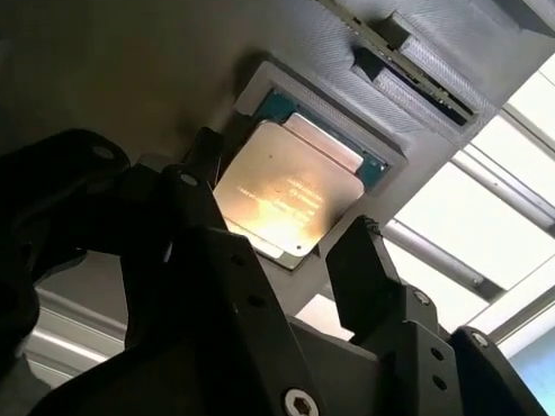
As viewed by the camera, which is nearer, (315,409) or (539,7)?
(315,409)

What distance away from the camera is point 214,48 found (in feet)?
0.448

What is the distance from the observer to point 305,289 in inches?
7.14

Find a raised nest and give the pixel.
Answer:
(258,81)

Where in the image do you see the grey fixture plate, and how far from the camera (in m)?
(133, 38), 0.134 m

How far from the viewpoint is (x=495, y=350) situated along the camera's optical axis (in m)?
0.111

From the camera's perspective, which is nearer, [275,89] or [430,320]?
[430,320]

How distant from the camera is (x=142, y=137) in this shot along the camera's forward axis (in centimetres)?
15.0

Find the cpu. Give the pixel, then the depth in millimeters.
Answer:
[284, 186], 145 millimeters

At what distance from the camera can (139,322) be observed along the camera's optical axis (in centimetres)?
9.4

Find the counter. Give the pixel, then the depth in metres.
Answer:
(492,200), 0.177 metres

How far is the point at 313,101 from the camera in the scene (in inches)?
5.39

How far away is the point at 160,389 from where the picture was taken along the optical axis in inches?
2.57

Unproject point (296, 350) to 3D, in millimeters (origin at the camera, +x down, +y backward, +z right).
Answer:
(24, -74, 3)

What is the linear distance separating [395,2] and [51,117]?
114mm

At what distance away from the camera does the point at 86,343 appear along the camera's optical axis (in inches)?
8.27

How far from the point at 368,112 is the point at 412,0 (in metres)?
0.035

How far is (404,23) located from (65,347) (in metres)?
0.202

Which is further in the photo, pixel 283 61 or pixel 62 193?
pixel 283 61

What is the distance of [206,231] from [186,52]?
68 millimetres

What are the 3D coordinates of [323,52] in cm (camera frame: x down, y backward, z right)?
(-4.8, -13.8, 1.4)
